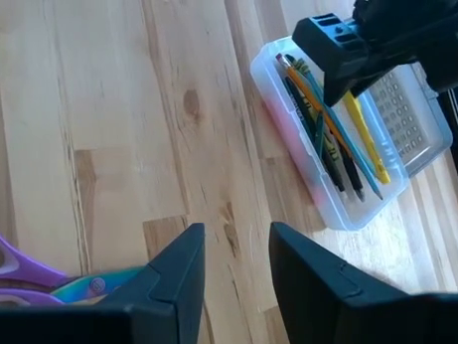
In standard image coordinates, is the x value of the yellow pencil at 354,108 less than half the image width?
no
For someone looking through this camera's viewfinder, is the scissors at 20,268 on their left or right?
left
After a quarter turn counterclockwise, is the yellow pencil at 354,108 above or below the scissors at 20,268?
above
